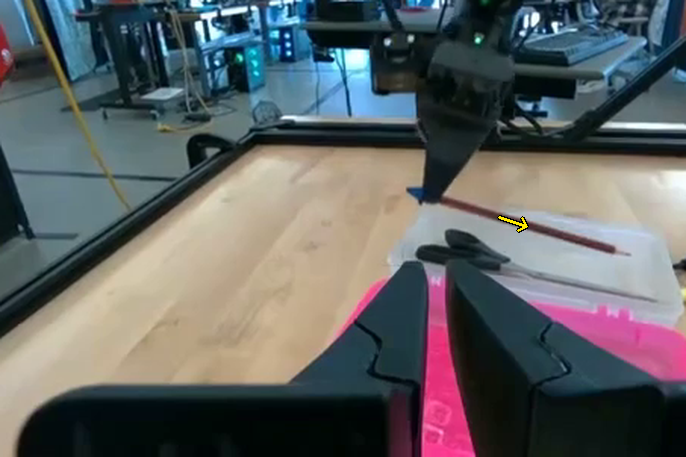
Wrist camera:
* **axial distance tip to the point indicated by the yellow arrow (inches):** 13.9
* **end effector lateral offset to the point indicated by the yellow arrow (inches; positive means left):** -5.1
